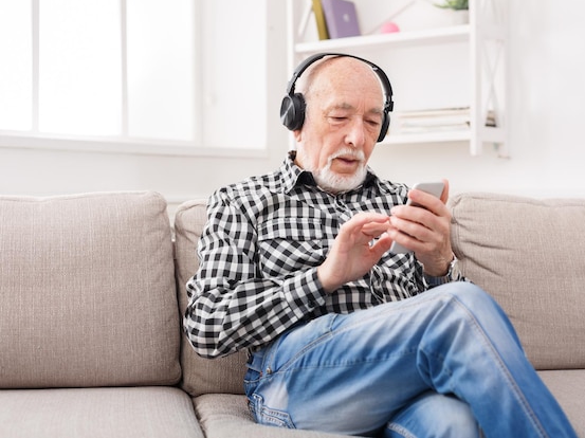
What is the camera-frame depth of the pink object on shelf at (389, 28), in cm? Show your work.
Edges: (379, 30), (399, 28)
Actual size across the line of sight ≈ 7.9 cm
Apparent size = √((399 - 379)² + (30 - 28)²) = 20 px
Focal length ≈ 840 px
Depth = focal length × actual size / apparent size = 840 × 7.9 / 20 = 331.8 cm
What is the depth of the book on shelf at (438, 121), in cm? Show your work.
Edges: (391, 122), (496, 116)
Actual size across the line of sight ≈ 39.9 cm
Apparent size = √((496 - 391)² + (122 - 116)²) = 105 px
Depth = focal length × actual size / apparent size = 840 × 39.9 / 105 = 319.2 cm
